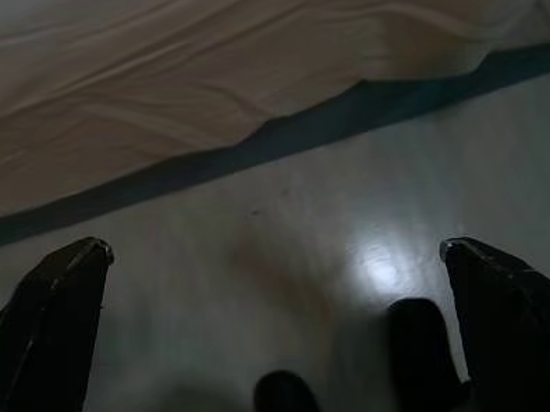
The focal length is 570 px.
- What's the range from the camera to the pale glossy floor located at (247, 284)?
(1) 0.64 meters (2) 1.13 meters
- 1
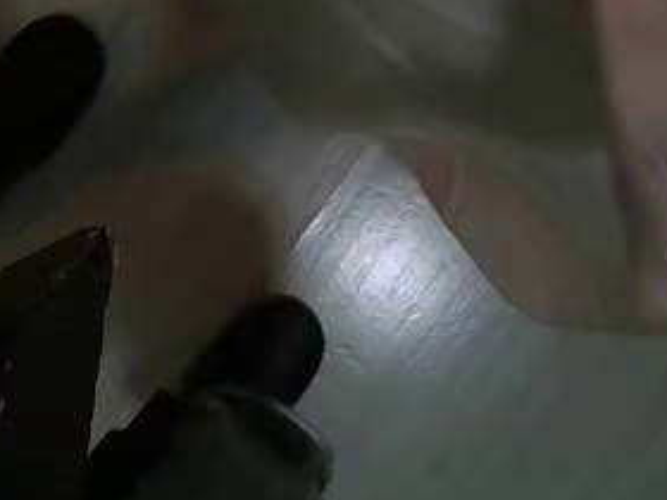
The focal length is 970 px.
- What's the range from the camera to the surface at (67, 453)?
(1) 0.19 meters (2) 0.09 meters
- 2
